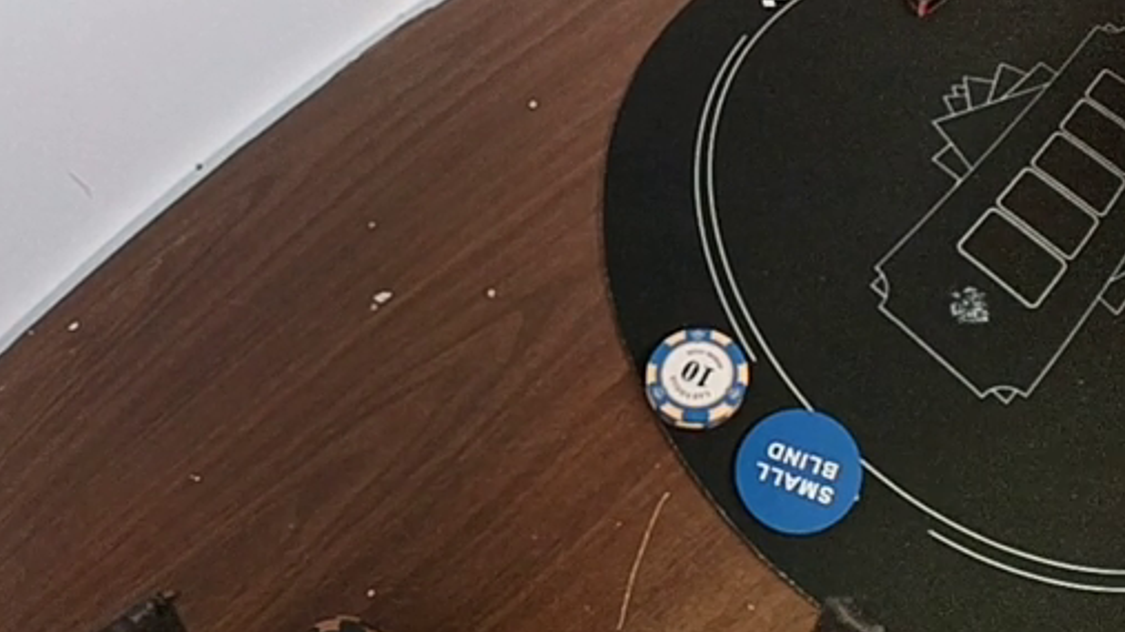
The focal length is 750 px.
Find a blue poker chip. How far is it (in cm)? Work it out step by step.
Position in the image: (695, 375)
Endpoints: (646, 379), (748, 379)
Span in pixels = 748 - 646 = 102 px
Physical span ~ 4.0 cm
Distance = focal length * physical span / span in pixels = 750 * 4.0 / 102 = 29.4 cm
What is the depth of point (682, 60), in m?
0.394
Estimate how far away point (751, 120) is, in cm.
35.8
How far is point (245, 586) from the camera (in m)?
0.292
